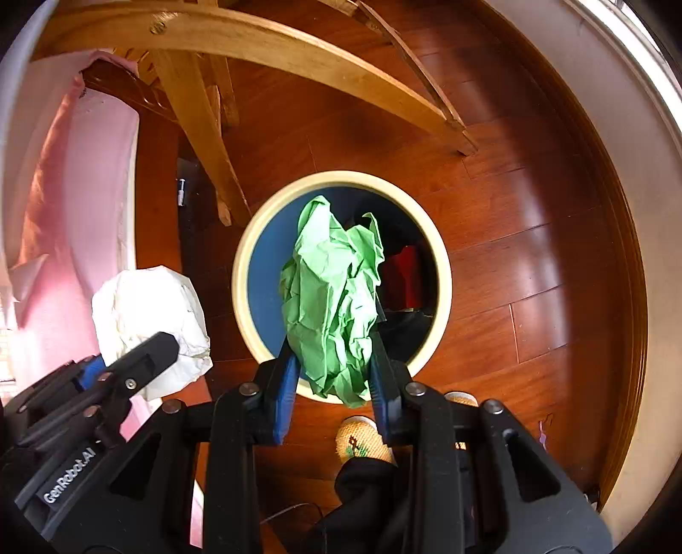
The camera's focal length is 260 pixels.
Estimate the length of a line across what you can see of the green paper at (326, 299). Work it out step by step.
Physical size ≈ 4.0 cm
Endpoints: (280, 293), (375, 306)
Size in the image = √((375 - 280)² + (306 - 293)²) = 96 px
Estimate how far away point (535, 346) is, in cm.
36.3
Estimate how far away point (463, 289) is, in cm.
41.9
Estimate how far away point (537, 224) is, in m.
0.372
